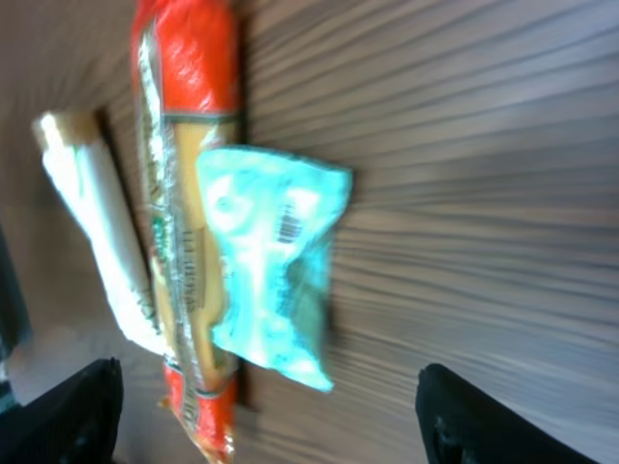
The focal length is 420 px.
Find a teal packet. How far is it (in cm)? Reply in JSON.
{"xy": [272, 193], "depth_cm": 20.6}
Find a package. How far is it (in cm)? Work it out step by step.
Position in the image: (78, 163)
Opposite edges: (57, 113), (160, 353)
Span in the image = sqrt((160 - 57)**2 + (353 - 113)**2) = 261 px
Actual span ~ 21.1 cm
Depth = focal length * actual span / span in the image = 420 * 21.1 / 261 = 34.0 cm
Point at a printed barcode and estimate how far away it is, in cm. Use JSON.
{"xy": [290, 224], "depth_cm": 20.2}
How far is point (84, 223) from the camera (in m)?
0.331
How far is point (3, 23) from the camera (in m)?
0.409
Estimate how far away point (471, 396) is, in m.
0.074
